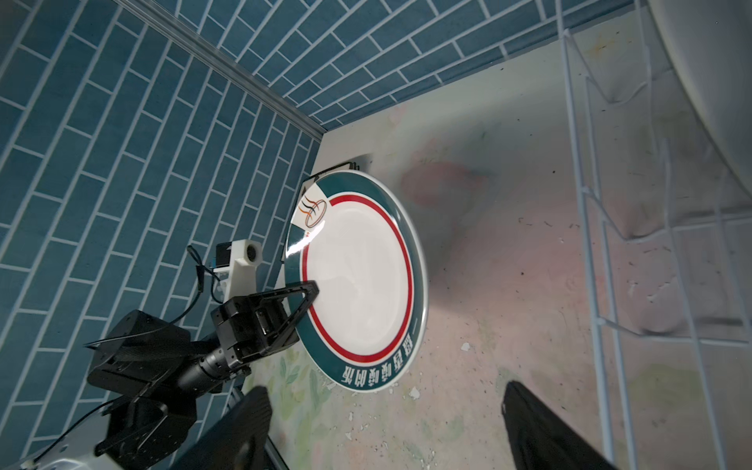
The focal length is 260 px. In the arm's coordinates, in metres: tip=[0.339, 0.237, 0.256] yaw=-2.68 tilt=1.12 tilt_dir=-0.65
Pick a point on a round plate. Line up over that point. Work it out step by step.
Round plate: at (353, 248)
Going straight down, the gripper lands at: (554, 392)
Gap right in the image ≈ -0.118 m
Gap up in the image ≈ 0.124 m
Image right, in the arm's axes = (cos(yaw), sin(yaw)) = (cos(-2.68), sin(-2.68)) = (-0.895, -0.445)
Image up, in the arm's axes = (-sin(yaw), cos(yaw)) = (0.445, -0.895)
Move = gap right × image right + gap up × image up = -0.118 × (-0.895, -0.445) + 0.124 × (0.445, -0.895) = (0.161, -0.058) m
New position = tip + move = (0.339, 0.237) + (0.161, -0.058) = (0.500, 0.179) m
Length of the move = √(0.161² + (-0.058)²) = 0.171 m
Already lined up (within 0.02 m)? 0.171 ≥ 0.02, so no
